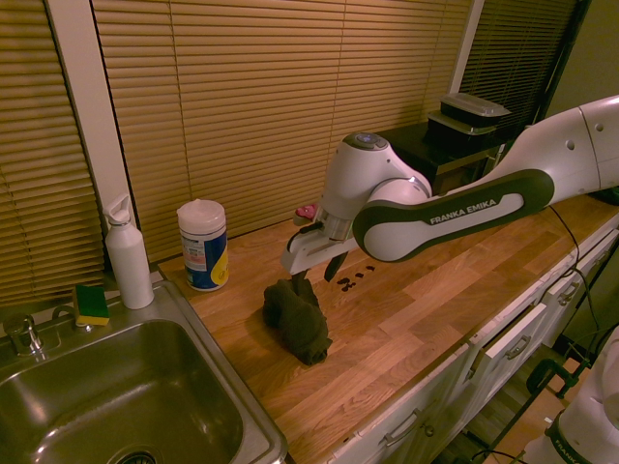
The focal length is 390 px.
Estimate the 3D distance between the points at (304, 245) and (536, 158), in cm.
36.0
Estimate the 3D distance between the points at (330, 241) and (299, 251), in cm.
6.9
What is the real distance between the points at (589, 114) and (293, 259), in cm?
45.9
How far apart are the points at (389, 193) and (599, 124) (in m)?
0.259
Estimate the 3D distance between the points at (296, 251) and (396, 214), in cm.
20.6
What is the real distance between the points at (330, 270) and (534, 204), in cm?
43.7
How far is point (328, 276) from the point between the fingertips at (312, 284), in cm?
4.1
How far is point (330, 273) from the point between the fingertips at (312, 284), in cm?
4.5
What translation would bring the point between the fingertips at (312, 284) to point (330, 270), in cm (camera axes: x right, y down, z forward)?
3.7, -3.0, 0.7
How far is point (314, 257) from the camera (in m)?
0.707
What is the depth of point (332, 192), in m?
0.633
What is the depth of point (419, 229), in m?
0.523
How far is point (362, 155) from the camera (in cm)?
58.0
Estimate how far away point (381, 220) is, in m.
0.532
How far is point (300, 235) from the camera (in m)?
0.658
